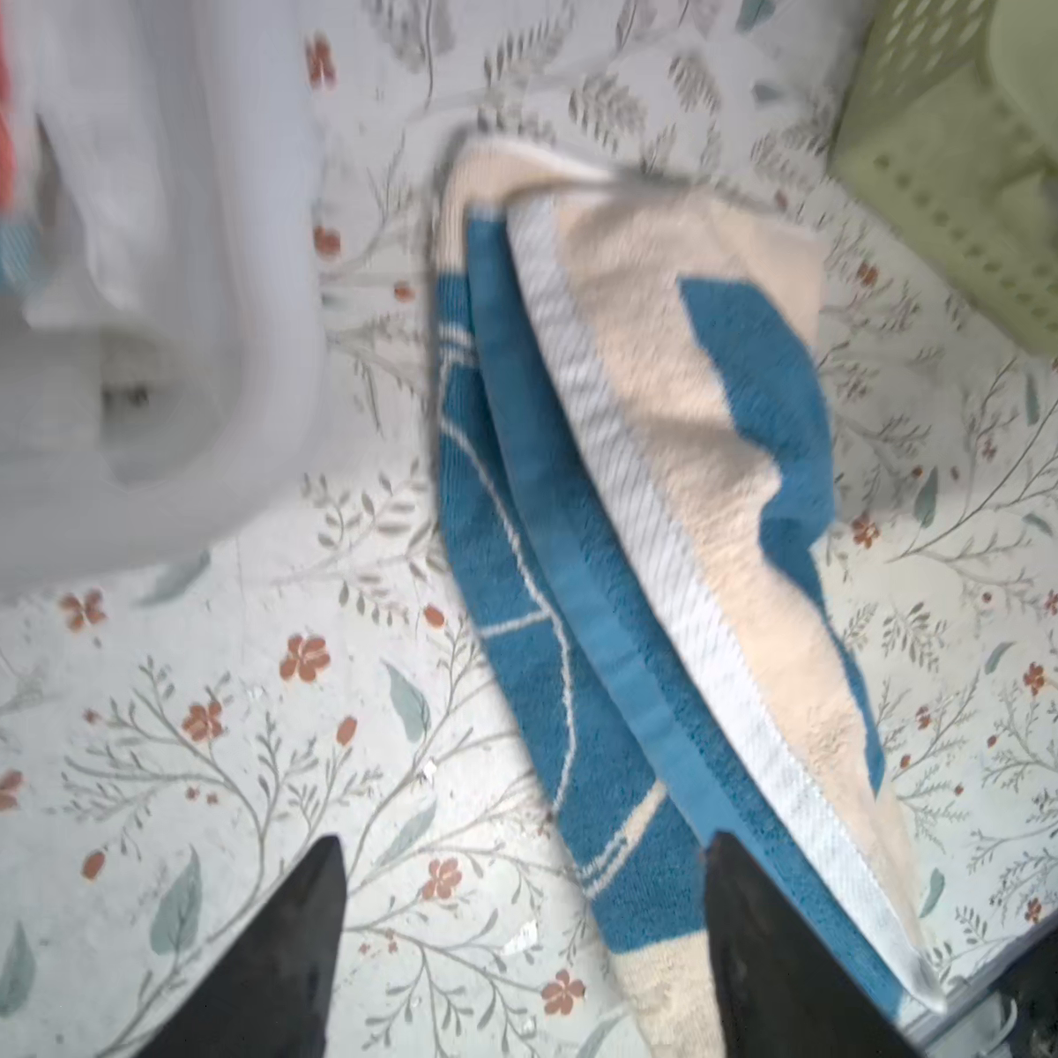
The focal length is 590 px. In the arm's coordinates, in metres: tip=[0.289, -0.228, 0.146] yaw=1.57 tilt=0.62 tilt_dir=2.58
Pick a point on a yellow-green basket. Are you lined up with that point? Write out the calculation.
Yellow-green basket: at (1013, 100)
Spot straight below the gripper: (386, 692)
Error right in the picture ≈ 0.221 m
Error up in the picture ≈ 0.210 m
Picture right, in the arm's axes = (cos(yaw), sin(yaw)) = (cos(1.57), sin(1.57)) = (0.001, 1.000)
Picture up, in the arm's axes = (-sin(yaw), cos(yaw)) = (-1.000, 0.001)
Move = error right × picture right + error up × picture up = 0.221 × (0.001, 1.000) + 0.210 × (-1.000, 0.001) = (-0.210, 0.221) m
Goal = tip + move = (0.289, -0.228) + (-0.210, 0.221) = (0.079, -0.007) m
Distance to move = √((-0.210)² + 0.221²) = 0.305 m
Lined up (within 0.02 m)? 0.305 ≥ 0.02, so no
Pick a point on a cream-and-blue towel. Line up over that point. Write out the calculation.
Cream-and-blue towel: at (637, 501)
Spot straight below the gripper: (386, 692)
Error right in the picture ≈ 0.066 m
Error up in the picture ≈ 0.063 m
Picture right, in the arm's axes = (cos(yaw), sin(yaw)) = (cos(1.57), sin(1.57)) = (0.001, 1.000)
Picture up, in the arm's axes = (-sin(yaw), cos(yaw)) = (-1.000, 0.001)
Move = error right × picture right + error up × picture up = 0.066 × (0.001, 1.000) + 0.063 × (-1.000, 0.001) = (-0.063, 0.066) m
Goal = tip + move = (0.289, -0.228) + (-0.063, 0.066) = (0.226, -0.162) m
Distance to move = √((-0.063)² + 0.066²) = 0.091 m
Lined up before the move (within 0.02 m)? 0.091 ≥ 0.02, so no
